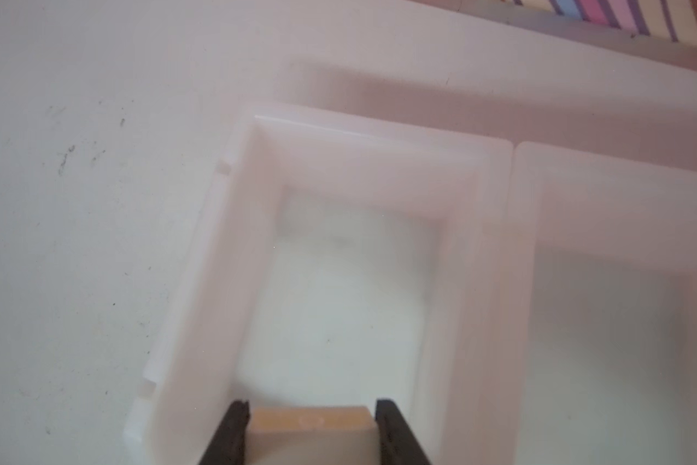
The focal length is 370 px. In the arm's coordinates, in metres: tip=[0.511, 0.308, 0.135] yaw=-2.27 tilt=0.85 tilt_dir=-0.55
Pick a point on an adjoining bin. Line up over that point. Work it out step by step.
Adjoining bin: at (596, 182)
Spot straight below the gripper: (299, 423)
Error right in the image: about 0.109 m
Error up in the image: about 0.073 m
Image right, in the arm's axes = (cos(yaw), sin(yaw)) = (cos(-2.27), sin(-2.27)) = (-0.644, -0.765)
Image up, in the arm's axes = (-sin(yaw), cos(yaw)) = (0.765, -0.644)
Move = error right * image right + error up * image up = 0.109 * (-0.644, -0.765) + 0.073 * (0.765, -0.644) = (-0.014, -0.130) m
New position = tip + move = (0.511, 0.308) + (-0.014, -0.130) = (0.497, 0.178) m
Distance to move = sqrt((-0.014)^2 + (-0.130)^2) = 0.131 m
Lined up before the move (within 0.02 m)? 0.131 >= 0.02, so no
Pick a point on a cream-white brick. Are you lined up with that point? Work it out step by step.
Cream-white brick: at (309, 454)
Spot straight below the gripper: (299, 423)
Error right in the image: about 0.006 m
Error up in the image: about -0.002 m
Image right, in the arm's axes = (cos(yaw), sin(yaw)) = (cos(-2.27), sin(-2.27)) = (-0.644, -0.765)
Image up, in the arm's axes = (-sin(yaw), cos(yaw)) = (0.765, -0.644)
Move = error right * image right + error up * image up = 0.006 * (-0.644, -0.765) + (-0.002) * (0.765, -0.644) = (-0.005, -0.003) m
New position = tip + move = (0.511, 0.308) + (-0.005, -0.003) = (0.506, 0.305) m
Distance to move = sqrt((-0.005)^2 + (-0.003)^2) = 0.006 m
Lined up (within 0.02 m)? 0.006 < 0.02, so yes
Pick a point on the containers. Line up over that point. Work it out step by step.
Containers: at (198, 295)
Spot straight below the gripper: (299, 423)
Error right in the image: about -0.048 m
Error up in the image: about 0.039 m
Image right, in the arm's axes = (cos(yaw), sin(yaw)) = (cos(-2.27), sin(-2.27)) = (-0.644, -0.765)
Image up, in the arm's axes = (-sin(yaw), cos(yaw)) = (0.765, -0.644)
Move = error right * image right + error up * image up = -0.048 * (-0.644, -0.765) + 0.039 * (0.765, -0.644) = (0.061, 0.012) m
New position = tip + move = (0.511, 0.308) + (0.061, 0.012) = (0.572, 0.320) m
Distance to move = sqrt(0.061^2 + 0.012^2) = 0.062 m
Lined up before the move (within 0.02 m)? 0.062 >= 0.02, so no
